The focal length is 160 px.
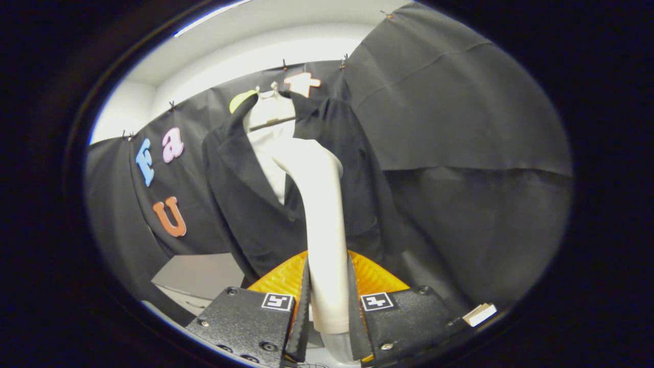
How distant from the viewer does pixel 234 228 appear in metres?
0.319

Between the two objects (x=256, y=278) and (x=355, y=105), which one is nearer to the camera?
(x=256, y=278)

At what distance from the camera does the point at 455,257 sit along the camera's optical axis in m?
0.435

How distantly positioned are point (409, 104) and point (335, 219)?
0.538 meters

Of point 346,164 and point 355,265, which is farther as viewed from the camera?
point 346,164

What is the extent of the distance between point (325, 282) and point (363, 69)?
865mm

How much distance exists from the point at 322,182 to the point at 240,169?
236 mm

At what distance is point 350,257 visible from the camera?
12.0 cm

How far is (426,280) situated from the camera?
644mm

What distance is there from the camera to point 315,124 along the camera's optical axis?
324 millimetres

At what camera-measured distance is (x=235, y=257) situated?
0.347m

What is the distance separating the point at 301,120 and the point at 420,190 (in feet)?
1.588

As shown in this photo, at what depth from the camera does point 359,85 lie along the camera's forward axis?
653 millimetres

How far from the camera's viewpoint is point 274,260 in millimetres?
326

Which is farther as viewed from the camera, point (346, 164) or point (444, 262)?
point (444, 262)

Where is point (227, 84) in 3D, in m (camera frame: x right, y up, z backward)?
(-0.601, 0.683, -0.606)

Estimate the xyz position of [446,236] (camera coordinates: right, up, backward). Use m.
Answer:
(0.421, -0.209, -0.464)

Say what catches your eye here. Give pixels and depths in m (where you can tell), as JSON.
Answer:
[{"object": "white hanger", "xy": [268, 110]}, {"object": "dark jacket", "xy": [245, 204], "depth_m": 0.313}, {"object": "small pale block", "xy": [480, 313]}, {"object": "garment steamer", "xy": [322, 225], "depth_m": 0.122}]
